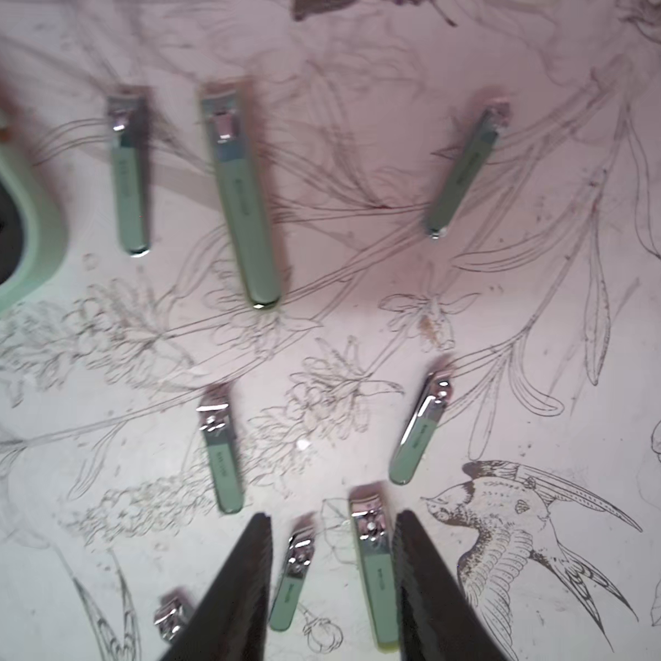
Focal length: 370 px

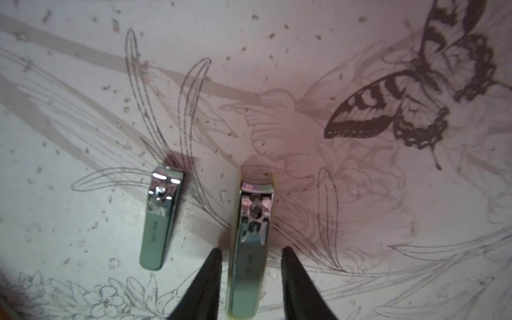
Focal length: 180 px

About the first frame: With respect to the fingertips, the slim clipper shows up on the right side of the frame.
